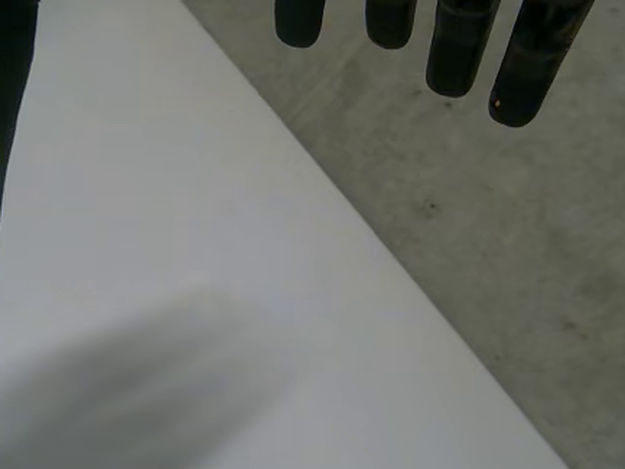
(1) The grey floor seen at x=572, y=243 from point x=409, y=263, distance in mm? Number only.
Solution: 184
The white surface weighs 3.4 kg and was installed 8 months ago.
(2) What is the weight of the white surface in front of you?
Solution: The white surface weighs 3.4 kg.
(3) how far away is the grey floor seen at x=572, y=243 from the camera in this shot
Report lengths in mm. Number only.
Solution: 636
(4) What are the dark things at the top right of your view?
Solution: They are dark, rounded fingers, most likely those of your own gripper.
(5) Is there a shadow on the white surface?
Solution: Yes, a soft shadow falls across the white surface.
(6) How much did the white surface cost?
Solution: I can't tell what the white surface cost from this photo.
